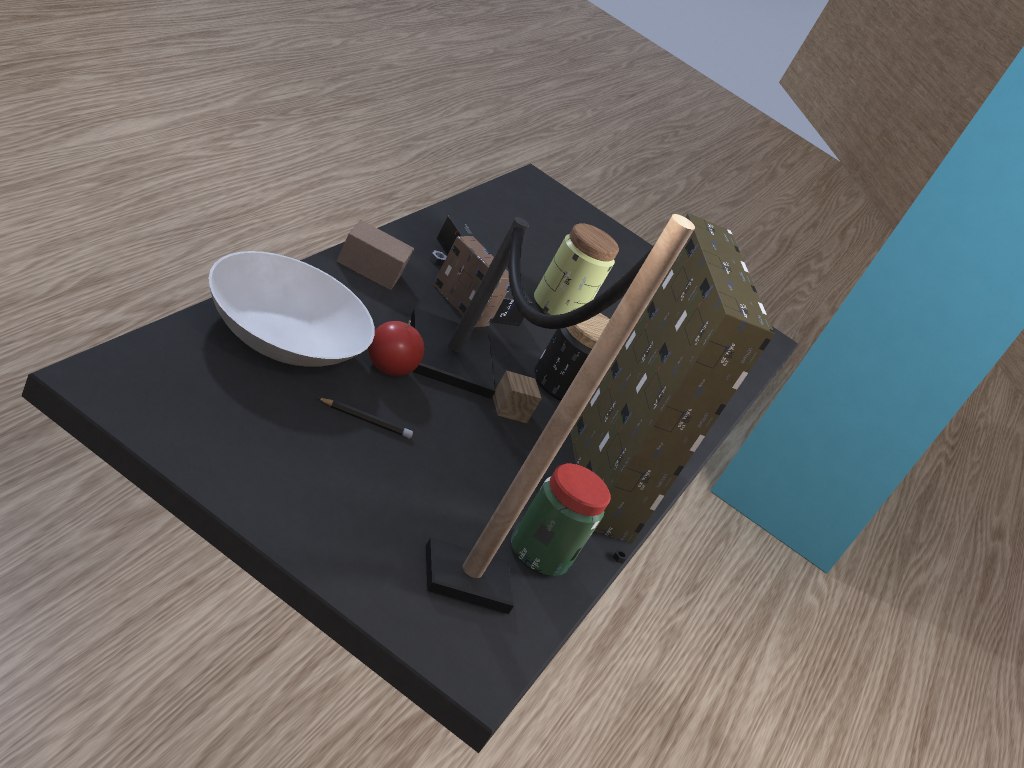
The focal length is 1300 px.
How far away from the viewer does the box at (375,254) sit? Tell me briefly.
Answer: About 1.6m.
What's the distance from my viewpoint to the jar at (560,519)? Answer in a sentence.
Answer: The jar at (560,519) sits about 1.2m away.
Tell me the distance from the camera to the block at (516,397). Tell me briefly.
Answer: Looks like 1.5m.
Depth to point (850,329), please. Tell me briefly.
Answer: 2.7m, roughly.
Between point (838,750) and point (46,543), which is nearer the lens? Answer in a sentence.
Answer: It's point (46,543).
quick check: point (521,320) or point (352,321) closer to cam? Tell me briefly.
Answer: Looks like point (352,321).
